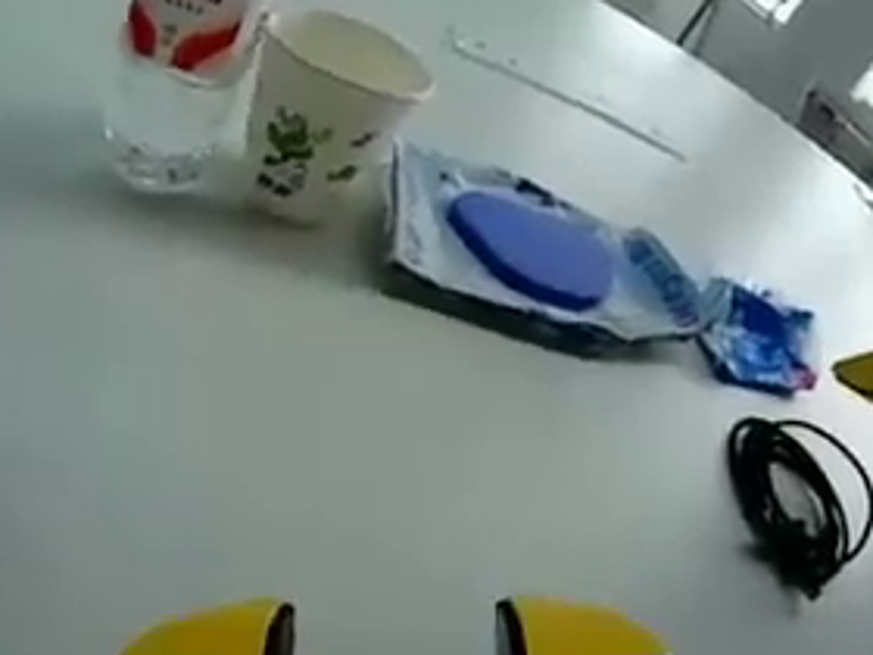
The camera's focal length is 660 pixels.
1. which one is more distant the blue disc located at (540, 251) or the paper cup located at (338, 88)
blue disc
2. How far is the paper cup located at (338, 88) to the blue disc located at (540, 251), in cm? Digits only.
15.8
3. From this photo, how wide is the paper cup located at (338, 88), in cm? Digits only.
5.8
